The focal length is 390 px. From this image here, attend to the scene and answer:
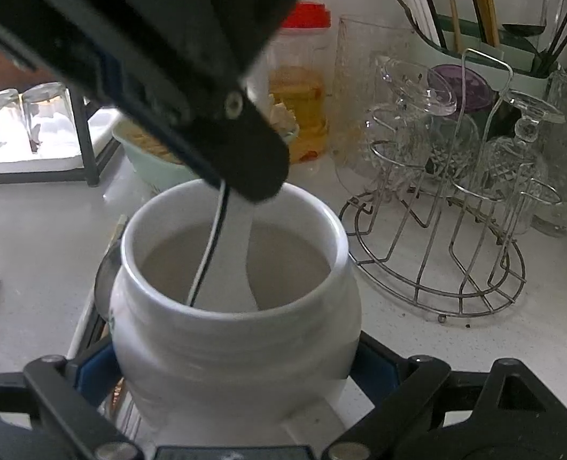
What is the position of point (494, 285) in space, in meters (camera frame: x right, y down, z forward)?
(0.172, 0.043, 0.287)

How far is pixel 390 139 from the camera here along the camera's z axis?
0.29m

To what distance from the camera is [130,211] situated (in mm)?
337

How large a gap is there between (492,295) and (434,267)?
5.5 cm

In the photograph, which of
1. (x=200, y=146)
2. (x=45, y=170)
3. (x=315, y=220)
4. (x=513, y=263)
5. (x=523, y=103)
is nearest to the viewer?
(x=200, y=146)

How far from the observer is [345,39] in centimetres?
37.9

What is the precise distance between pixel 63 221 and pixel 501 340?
0.37 m

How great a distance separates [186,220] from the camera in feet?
0.40

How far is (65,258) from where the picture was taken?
0.28m

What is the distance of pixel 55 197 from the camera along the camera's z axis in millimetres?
347

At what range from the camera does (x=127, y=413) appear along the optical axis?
0.607ft

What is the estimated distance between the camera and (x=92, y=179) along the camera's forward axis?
1.187 ft

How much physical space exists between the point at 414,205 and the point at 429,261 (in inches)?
3.10

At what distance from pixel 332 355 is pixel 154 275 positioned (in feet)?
0.19

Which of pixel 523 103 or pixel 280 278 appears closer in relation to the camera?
pixel 280 278

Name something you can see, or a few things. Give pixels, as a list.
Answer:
- white spoon [225,256]
- white jar [236,320]

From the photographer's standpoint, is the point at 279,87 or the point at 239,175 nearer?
the point at 239,175

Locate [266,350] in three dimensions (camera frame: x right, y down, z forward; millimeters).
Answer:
(-3, 27, 85)
